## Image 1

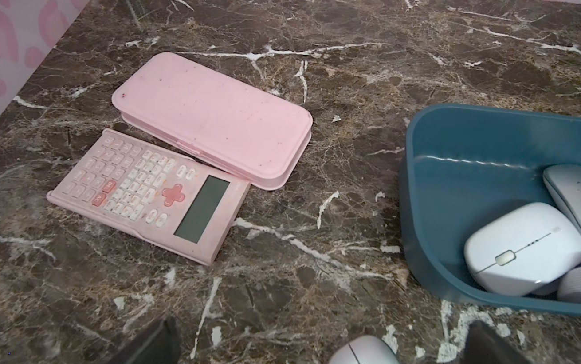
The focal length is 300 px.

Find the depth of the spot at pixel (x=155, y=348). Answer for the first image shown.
85 millimetres

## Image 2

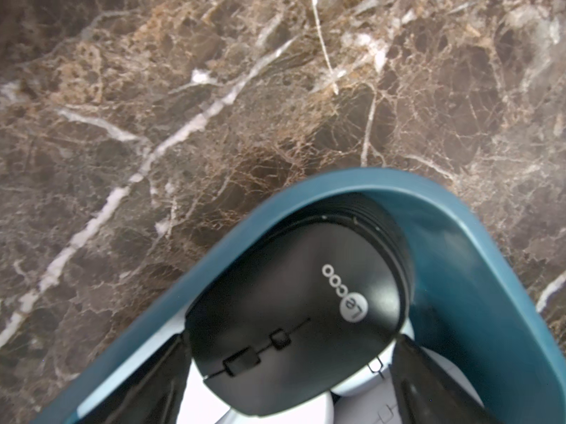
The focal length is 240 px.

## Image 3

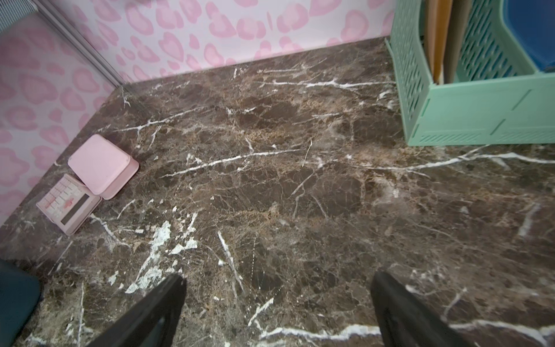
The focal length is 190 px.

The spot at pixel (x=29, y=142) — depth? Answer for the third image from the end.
334 millimetres

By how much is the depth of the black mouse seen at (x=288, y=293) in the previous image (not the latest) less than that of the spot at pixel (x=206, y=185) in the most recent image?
258 millimetres

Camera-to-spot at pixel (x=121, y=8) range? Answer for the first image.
450 millimetres

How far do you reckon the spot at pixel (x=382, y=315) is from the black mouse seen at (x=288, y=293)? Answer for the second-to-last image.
32 millimetres

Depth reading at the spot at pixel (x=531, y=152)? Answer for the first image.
286 millimetres

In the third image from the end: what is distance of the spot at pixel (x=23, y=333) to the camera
249 millimetres

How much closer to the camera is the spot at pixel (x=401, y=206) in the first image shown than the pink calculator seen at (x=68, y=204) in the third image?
134 millimetres

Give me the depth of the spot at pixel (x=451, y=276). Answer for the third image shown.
193 millimetres

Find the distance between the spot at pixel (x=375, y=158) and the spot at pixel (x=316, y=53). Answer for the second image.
59 millimetres

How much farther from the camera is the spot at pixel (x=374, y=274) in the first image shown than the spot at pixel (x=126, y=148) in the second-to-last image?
142 millimetres

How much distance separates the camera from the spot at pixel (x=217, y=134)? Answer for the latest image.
400 millimetres

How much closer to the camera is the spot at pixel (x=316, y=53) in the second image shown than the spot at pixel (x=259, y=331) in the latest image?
97 millimetres

